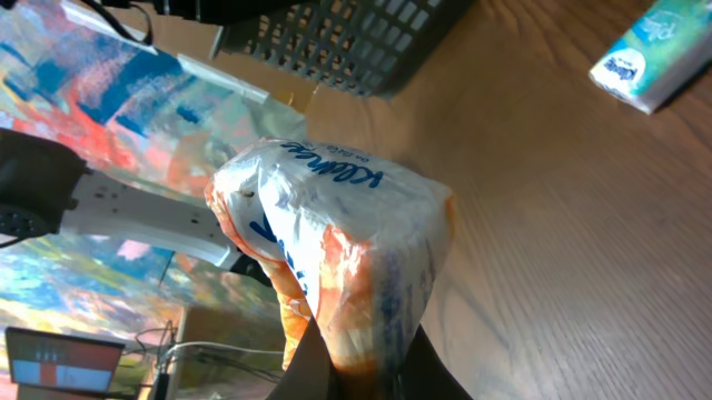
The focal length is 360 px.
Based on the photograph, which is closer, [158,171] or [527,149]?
[527,149]

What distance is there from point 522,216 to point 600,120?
0.100m

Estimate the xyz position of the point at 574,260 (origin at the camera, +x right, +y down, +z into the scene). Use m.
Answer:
(0.172, 0.049, 0.278)

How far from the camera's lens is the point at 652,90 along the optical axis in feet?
0.807

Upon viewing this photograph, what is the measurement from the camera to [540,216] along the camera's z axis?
31.5 centimetres

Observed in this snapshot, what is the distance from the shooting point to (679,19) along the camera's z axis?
237mm

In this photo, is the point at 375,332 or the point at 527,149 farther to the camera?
the point at 527,149

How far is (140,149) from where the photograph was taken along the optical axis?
1.028 meters

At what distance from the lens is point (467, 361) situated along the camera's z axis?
1.089 feet

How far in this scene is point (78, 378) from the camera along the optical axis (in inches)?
57.50

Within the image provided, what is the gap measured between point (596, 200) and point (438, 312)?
185 millimetres

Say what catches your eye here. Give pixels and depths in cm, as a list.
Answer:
- pack [333, 245]: 6.6 cm

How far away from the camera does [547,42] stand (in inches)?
14.27

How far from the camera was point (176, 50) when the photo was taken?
0.840m

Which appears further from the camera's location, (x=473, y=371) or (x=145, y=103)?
(x=145, y=103)

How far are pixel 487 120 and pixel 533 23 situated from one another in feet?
0.367

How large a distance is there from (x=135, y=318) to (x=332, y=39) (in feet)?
5.586

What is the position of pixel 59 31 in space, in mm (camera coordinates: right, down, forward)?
(-646, -367, 787)
